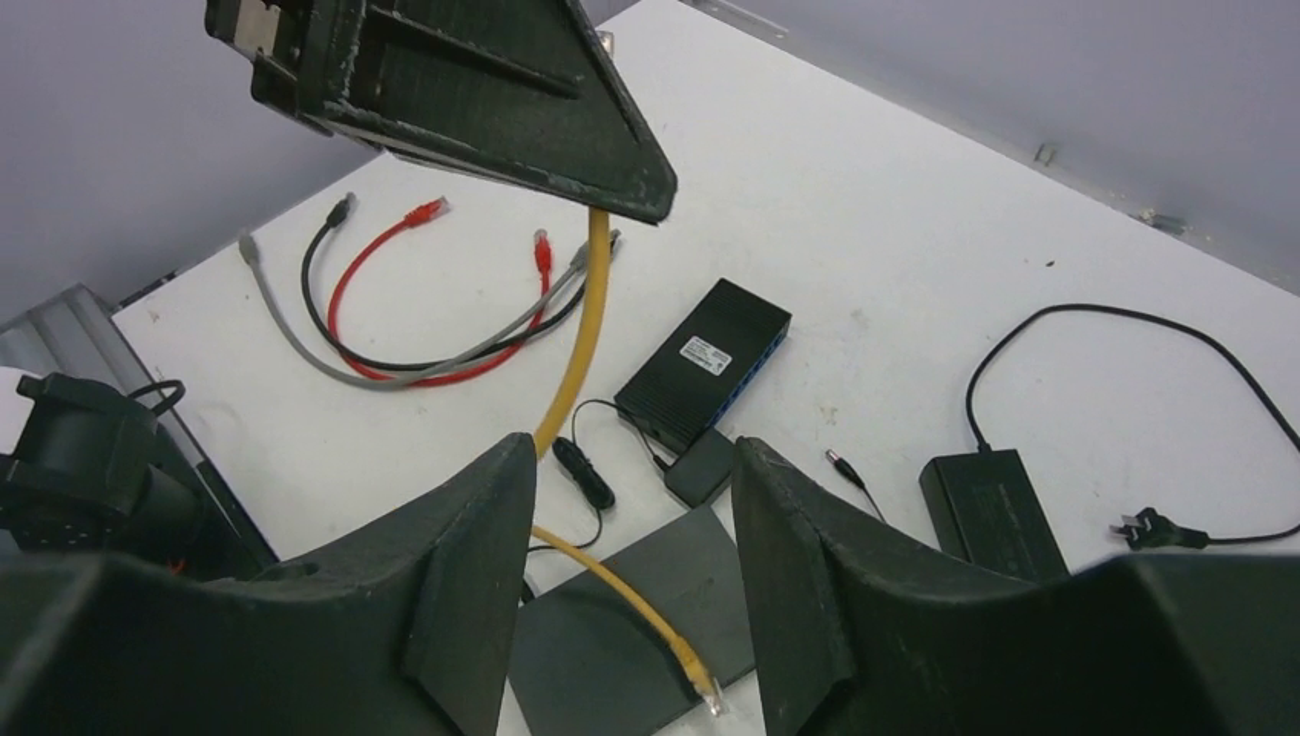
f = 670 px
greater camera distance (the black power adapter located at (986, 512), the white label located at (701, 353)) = The white label.
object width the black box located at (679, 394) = 2.7 inches.
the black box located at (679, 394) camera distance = 19.0 inches.
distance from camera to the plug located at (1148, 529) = 16.5 inches.
